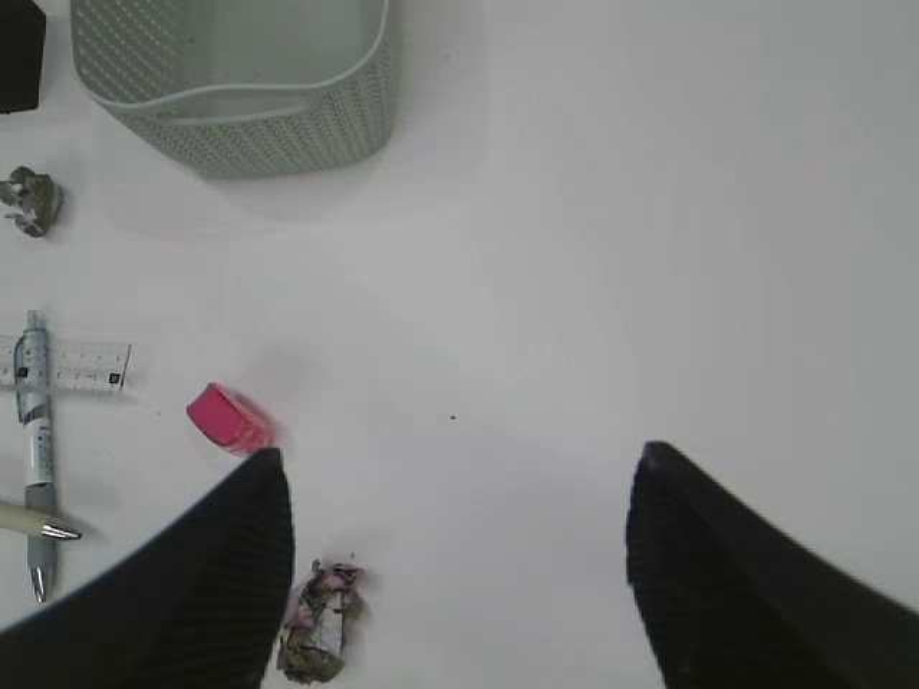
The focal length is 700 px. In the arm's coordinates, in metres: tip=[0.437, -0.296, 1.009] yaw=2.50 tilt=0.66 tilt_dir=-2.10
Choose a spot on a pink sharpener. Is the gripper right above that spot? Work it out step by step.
Pink sharpener: pixel (230, 421)
Going straight down, the gripper lands at: (486, 477)
Offset right in the image ≈ -0.118 m
Offset up in the image ≈ 0.027 m
Image right, in the arm's axes = (cos(yaw), sin(yaw)) = (cos(2.50), sin(2.50)) = (-0.801, 0.598)
Image up, in the arm's axes = (-sin(yaw), cos(yaw)) = (-0.598, -0.801)
Move = offset right × image right + offset up × image up = -0.118 × (-0.801, 0.598) + 0.027 × (-0.598, -0.801) = (0.078, -0.092) m
New position = tip + move = (0.437, -0.296) + (0.078, -0.092) = (0.515, -0.388) m
Distance to move = √(0.078² + (-0.092)²) = 0.121 m
Lined up (within 0.02 m)? 0.121 ≥ 0.02, so no
